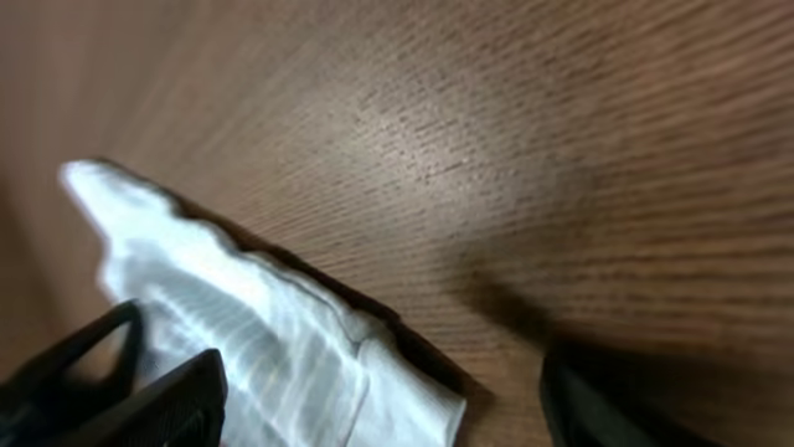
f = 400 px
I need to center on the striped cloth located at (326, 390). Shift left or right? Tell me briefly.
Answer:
Left.
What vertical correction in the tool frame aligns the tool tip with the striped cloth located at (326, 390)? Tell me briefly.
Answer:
It's 5.3 centimetres down in the gripper's frame.
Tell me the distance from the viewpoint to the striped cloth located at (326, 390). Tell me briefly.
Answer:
The striped cloth located at (326, 390) sits about 15.5 centimetres away.
